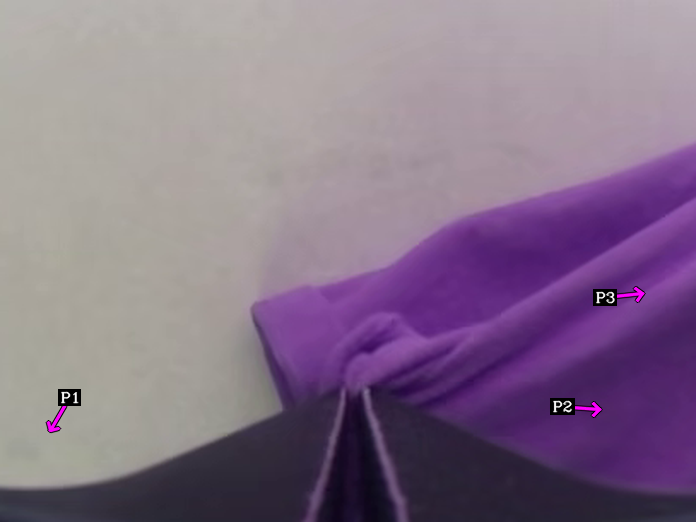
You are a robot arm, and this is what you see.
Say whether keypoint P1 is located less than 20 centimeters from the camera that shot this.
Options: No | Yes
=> Yes
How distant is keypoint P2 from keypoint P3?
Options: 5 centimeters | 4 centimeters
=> 4 centimeters
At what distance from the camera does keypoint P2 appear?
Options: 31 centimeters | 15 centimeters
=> 15 centimeters
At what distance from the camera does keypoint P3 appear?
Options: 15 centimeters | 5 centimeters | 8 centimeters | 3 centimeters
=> 15 centimeters
